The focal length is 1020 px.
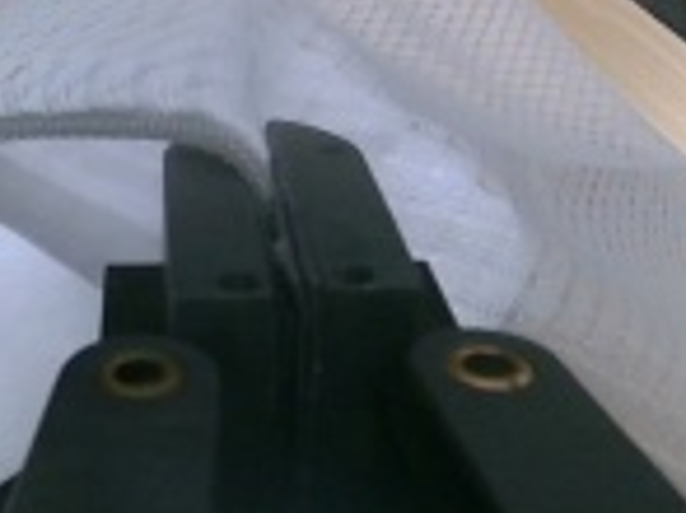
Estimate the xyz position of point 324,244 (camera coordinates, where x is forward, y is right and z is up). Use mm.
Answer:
(87, -2, 1)

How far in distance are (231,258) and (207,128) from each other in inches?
1.35

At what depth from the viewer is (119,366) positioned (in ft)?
0.24

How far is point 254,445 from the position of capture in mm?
82

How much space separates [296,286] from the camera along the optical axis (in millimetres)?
86

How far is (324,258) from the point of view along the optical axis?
8.5cm

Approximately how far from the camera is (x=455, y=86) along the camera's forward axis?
306 millimetres

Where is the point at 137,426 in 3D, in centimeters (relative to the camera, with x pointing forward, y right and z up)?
(6.6, -1.3, -1.1)

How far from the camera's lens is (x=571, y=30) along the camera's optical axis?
38.2 cm

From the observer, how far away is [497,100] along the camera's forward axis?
308mm

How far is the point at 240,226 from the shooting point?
0.09m

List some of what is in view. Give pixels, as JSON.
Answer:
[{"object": "mesh bag", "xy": [483, 90]}]
